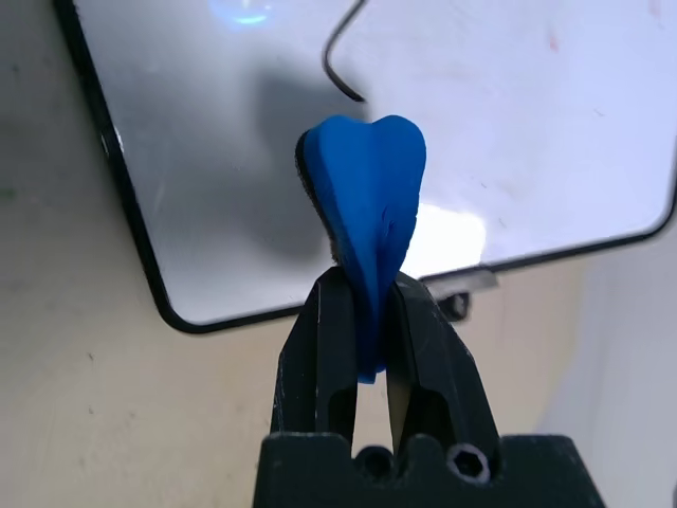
Taking the surface at [583, 489] as the reference, the surface at [423, 322] is farther away by 1.3 inches.
As far as I can tell, the small bright blue oblong eraser at [367, 199] is 4.1 inches from the camera.
distance from the small bright blue oblong eraser at [367, 199] to the surface at [325, 409] is roughly 2.1 inches
From where the picture was taken, the surface at [349, 313] is about 3.7 inches away.
The surface at [342, 237] has a depth from the camera of 4.2 inches.
The distance from the camera to the surface at [374, 145] is 4.2 inches.
In camera coordinates, the surface at [325, 409] has a depth of 2.8 inches.
The camera depth at the surface at [386, 251] is 4.2 inches.
